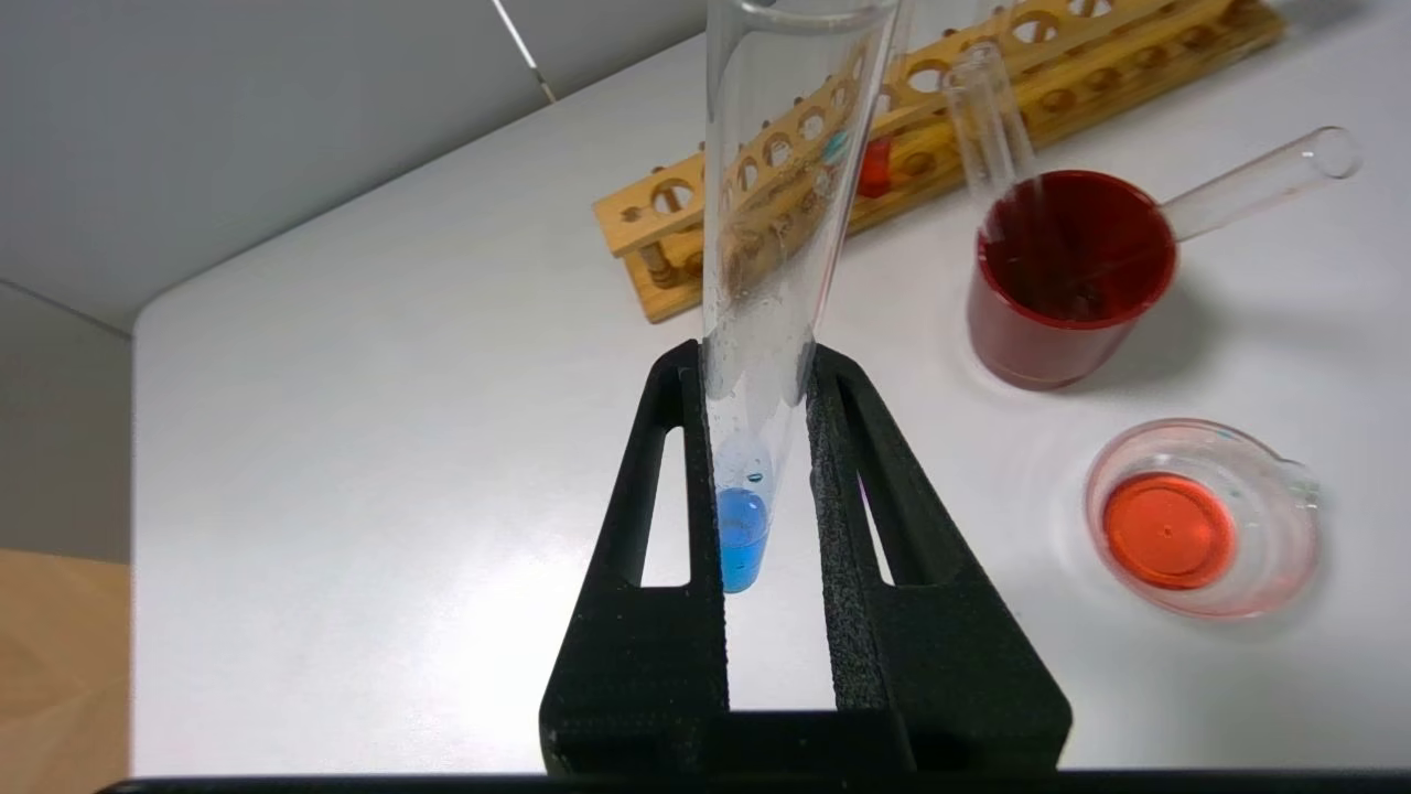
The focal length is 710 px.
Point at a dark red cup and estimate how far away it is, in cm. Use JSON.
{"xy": [1075, 271], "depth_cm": 36.2}
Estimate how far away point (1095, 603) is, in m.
0.340
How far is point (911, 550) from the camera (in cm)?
9.0
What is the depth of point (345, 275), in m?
0.537
